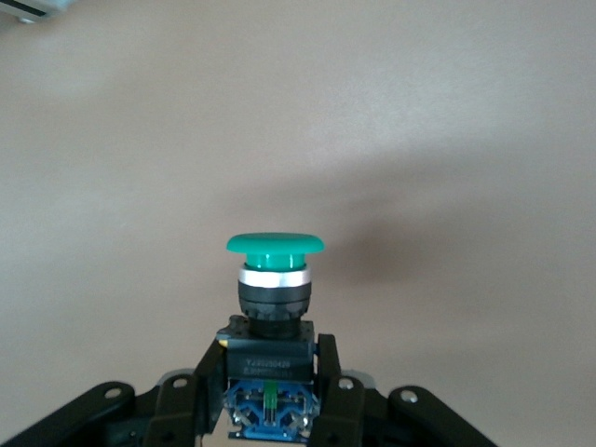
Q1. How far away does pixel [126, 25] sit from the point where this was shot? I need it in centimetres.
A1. Roughly 35.5 centimetres from the viewpoint.

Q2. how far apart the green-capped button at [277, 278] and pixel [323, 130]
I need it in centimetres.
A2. Straight line: 22.7 centimetres.

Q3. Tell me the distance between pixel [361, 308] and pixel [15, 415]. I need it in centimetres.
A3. They're about 53.8 centimetres apart.

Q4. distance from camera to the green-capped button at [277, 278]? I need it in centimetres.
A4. 13.8 centimetres from the camera.

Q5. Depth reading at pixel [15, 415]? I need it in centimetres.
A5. The depth is 52.2 centimetres.

